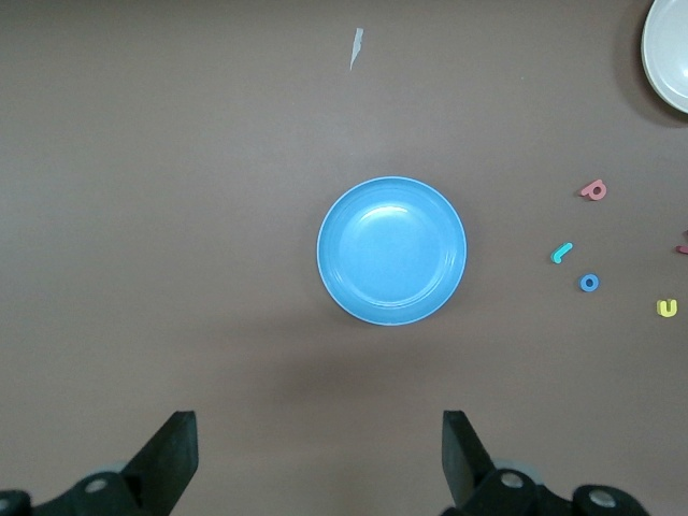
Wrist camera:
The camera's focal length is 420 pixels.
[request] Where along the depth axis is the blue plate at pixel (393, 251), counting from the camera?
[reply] 56.8 centimetres
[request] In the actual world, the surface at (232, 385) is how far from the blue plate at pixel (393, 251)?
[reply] 29.6 centimetres
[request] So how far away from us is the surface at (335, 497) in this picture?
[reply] 60.9 centimetres
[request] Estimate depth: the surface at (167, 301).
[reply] 57.7 centimetres
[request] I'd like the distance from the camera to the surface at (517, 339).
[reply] 58.9 centimetres
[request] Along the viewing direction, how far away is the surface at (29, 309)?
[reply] 57.6 centimetres
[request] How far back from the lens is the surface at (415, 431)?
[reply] 60.0 centimetres
